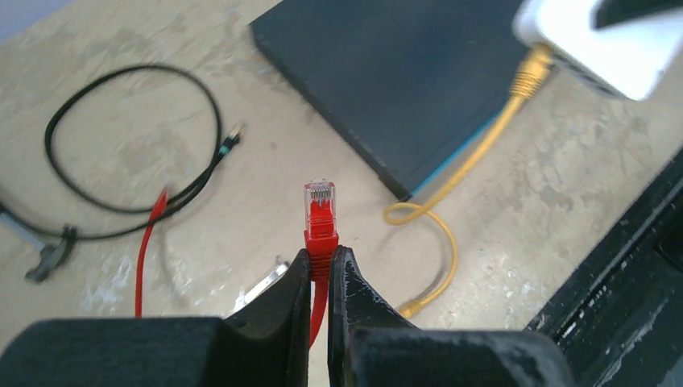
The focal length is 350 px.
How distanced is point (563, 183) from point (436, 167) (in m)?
0.19

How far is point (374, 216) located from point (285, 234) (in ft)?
0.36

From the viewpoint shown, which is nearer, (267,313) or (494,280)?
(267,313)

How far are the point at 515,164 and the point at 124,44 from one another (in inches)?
21.29

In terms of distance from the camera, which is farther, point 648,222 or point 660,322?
point 648,222

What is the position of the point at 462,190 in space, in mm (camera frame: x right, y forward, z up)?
(148, 443, 8)

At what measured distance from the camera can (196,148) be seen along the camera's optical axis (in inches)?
16.80

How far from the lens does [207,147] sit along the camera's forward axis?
428mm

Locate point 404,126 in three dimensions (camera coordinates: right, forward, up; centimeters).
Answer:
(6.8, 40.8, 8.2)

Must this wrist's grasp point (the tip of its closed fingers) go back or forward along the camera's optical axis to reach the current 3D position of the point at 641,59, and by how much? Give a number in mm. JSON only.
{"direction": "forward", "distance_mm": 77}

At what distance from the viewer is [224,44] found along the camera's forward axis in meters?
0.46

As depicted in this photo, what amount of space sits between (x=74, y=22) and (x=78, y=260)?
313 mm

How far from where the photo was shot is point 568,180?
1.506ft

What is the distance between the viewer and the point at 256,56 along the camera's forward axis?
18.18 inches

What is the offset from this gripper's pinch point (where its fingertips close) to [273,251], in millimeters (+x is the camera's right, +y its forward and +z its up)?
(-78, 258, -41)

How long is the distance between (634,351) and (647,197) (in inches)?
7.98

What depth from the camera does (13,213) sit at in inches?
15.42

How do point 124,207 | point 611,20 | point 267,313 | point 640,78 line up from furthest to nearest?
point 124,207 > point 640,78 > point 611,20 > point 267,313

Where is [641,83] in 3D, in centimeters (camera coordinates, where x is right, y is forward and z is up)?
(19.7, 22.9, 7.5)

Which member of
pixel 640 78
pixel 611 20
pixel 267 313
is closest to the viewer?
pixel 267 313

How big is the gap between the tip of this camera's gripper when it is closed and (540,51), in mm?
192

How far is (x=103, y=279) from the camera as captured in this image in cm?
38.4

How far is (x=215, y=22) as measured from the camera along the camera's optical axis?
1.538ft

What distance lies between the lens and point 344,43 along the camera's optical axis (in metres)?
0.42

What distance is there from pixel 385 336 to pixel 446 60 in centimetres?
45.6

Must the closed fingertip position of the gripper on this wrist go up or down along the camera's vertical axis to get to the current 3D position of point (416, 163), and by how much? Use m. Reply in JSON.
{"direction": "up", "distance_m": 0.063}

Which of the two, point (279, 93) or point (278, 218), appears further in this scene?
point (279, 93)
